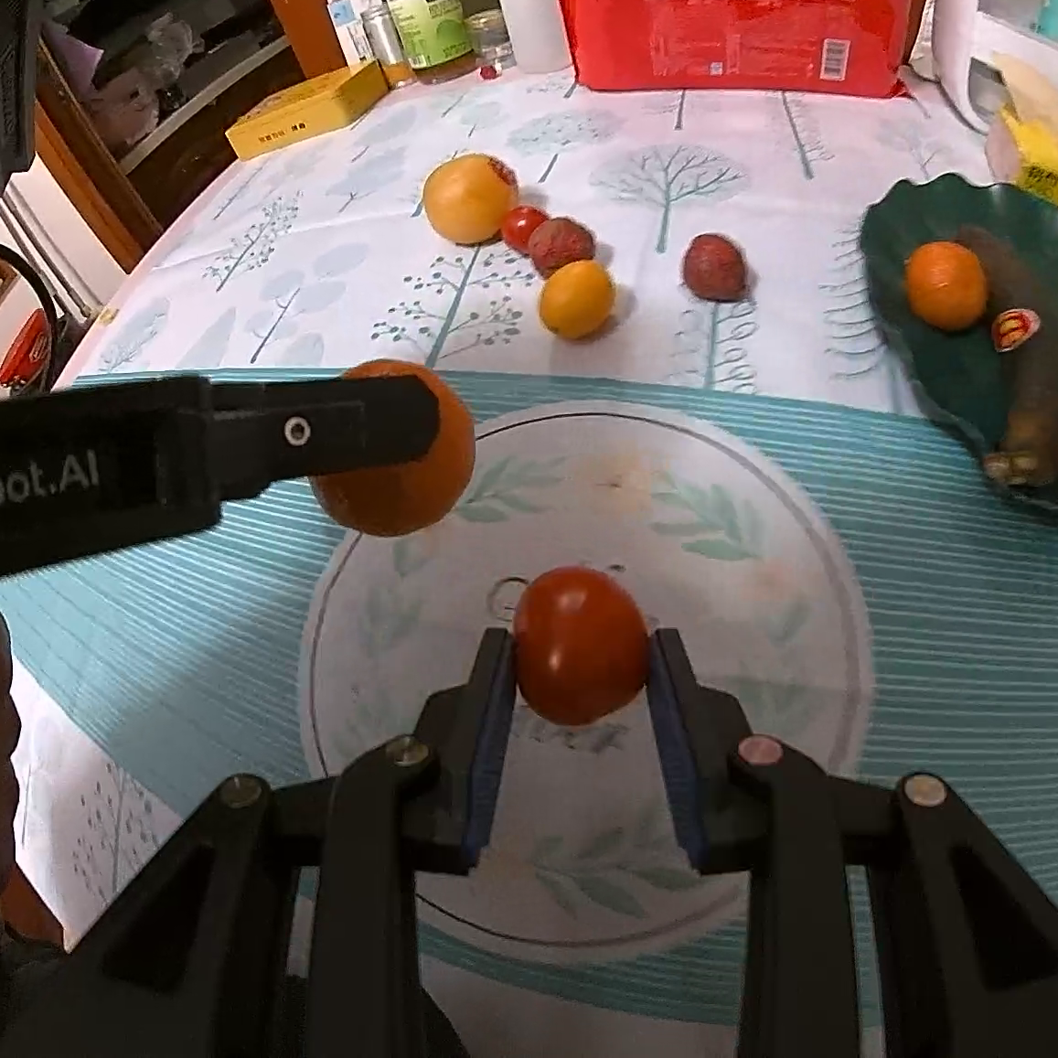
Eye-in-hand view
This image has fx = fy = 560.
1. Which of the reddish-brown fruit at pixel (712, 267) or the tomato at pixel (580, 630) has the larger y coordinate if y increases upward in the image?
the reddish-brown fruit
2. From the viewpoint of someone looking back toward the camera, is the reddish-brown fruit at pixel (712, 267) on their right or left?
left
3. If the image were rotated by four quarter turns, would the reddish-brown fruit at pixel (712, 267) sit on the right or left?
right
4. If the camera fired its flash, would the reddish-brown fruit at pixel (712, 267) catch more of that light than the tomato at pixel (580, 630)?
no
